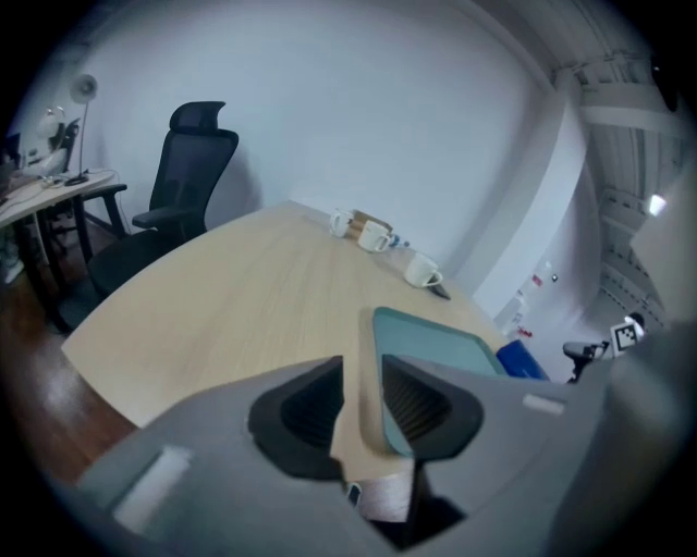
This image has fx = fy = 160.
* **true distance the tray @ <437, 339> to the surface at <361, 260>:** 311 millimeters
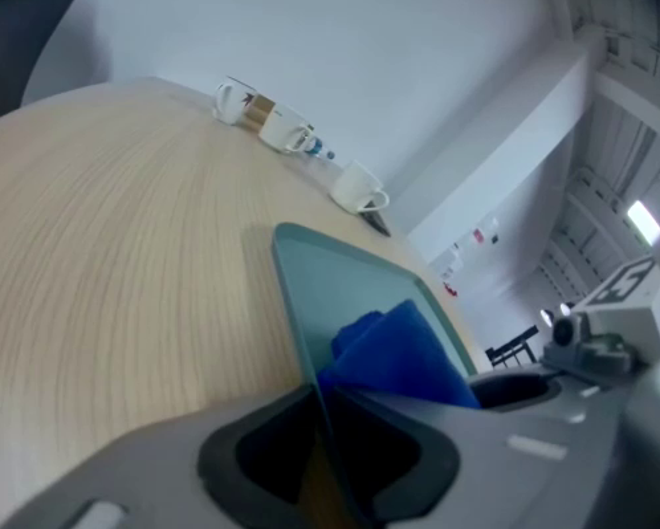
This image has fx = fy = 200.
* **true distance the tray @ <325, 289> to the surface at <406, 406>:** 129 millimeters
